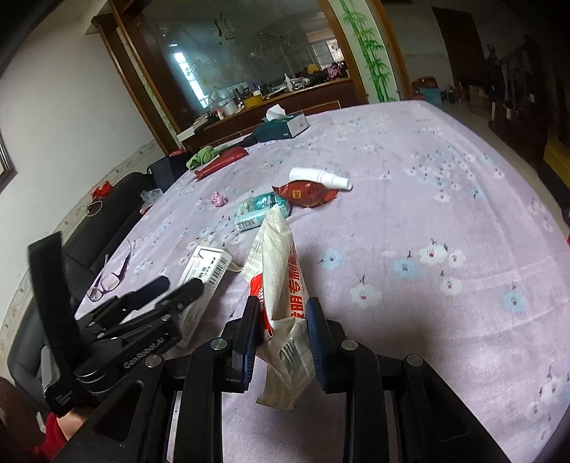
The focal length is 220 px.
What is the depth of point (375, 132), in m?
0.396
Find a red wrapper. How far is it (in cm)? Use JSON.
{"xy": [305, 193], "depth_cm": 25.2}
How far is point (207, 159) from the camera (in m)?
0.713
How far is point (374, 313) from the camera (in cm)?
14.8
